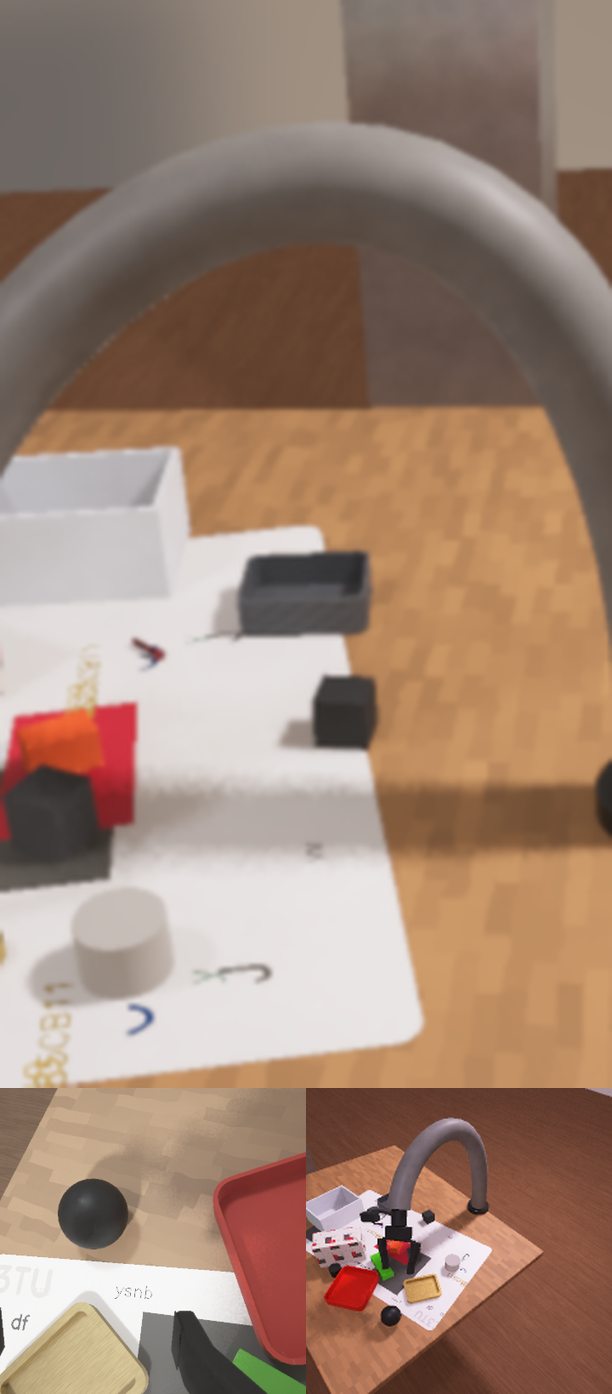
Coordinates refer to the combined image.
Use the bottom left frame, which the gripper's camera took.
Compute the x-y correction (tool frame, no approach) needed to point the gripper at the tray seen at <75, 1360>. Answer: 0.6 in left and 3.1 in down
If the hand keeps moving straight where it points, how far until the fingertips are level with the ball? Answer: ~3.6 in
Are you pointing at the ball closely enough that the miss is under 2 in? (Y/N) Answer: Y
